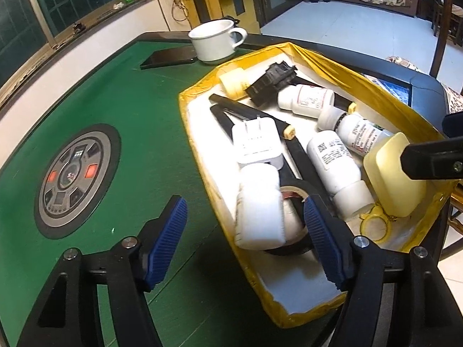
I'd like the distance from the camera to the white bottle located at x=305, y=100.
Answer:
237 millimeters
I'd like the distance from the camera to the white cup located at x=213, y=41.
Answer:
366 millimeters
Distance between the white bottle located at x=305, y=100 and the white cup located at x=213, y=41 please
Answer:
226 millimeters
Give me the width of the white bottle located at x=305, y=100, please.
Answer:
35 millimeters
